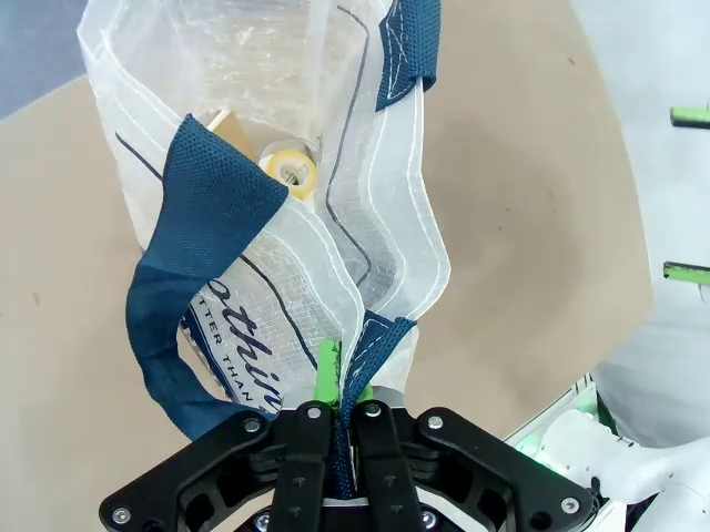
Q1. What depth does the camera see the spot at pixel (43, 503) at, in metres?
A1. Looks like 0.317 m.

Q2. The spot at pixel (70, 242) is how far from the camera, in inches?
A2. The depth is 12.6 in.

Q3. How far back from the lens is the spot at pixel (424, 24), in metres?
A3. I'd estimate 0.101 m.

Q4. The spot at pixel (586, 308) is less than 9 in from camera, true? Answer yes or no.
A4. no

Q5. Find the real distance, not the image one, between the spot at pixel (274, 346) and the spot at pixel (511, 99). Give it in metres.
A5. They're about 0.447 m apart.

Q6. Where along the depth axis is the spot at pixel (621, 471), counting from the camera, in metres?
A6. 0.510 m or so.

